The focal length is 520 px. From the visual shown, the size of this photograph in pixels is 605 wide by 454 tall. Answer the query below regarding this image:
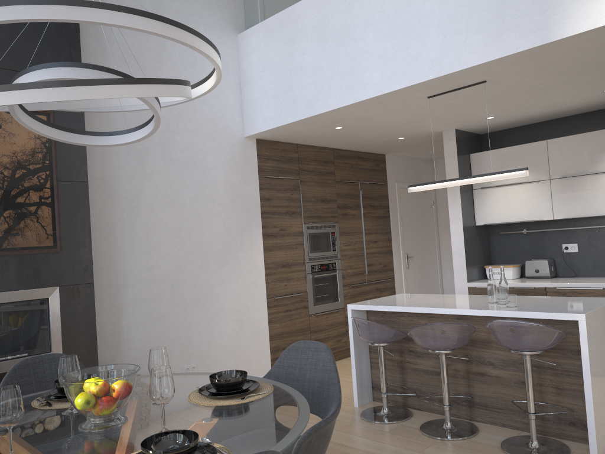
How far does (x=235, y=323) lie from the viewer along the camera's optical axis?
16.6ft

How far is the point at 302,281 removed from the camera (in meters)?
5.72

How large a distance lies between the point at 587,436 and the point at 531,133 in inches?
133

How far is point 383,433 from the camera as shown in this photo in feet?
12.2

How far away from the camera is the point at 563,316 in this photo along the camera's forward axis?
125 inches

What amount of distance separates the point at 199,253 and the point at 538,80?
3173 millimetres

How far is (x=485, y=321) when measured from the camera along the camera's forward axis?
12.3 ft

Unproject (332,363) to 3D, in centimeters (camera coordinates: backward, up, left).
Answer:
(-243, -63, -14)

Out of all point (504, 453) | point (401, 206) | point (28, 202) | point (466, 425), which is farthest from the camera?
point (401, 206)

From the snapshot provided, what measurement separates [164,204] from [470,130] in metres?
3.38

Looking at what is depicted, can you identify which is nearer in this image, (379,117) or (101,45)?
(101,45)

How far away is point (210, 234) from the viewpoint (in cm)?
492

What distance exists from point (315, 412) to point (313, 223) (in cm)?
357

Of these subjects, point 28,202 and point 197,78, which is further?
point 197,78

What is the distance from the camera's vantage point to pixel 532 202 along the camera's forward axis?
17.5 feet

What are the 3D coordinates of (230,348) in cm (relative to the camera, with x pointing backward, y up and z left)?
(-498, -115, 69)

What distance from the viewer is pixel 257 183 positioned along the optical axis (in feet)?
17.6

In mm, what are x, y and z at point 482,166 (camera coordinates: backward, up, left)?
(-5701, 659, -1964)

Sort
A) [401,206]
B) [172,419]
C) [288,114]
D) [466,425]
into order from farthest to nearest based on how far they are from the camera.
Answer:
[401,206] → [288,114] → [466,425] → [172,419]

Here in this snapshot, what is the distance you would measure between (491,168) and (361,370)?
2.69 meters

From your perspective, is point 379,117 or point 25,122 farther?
point 379,117

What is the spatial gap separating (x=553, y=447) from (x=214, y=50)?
307cm

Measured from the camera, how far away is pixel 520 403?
141 inches
